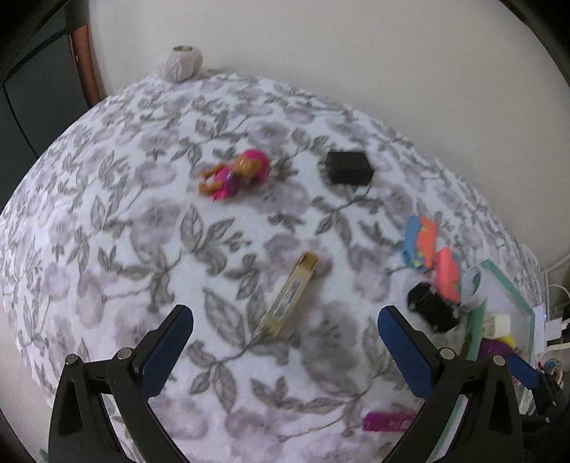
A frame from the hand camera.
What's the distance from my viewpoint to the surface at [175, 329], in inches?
approximately 3.4 in
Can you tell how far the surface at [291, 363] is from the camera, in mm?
approximately 168 mm
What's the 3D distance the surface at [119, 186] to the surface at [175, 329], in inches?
approximately 9.7 in
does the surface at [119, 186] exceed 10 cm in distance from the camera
yes
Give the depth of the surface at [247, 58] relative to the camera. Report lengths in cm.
approximately 38.9 cm
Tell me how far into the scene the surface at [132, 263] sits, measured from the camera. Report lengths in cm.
approximately 18.5 cm
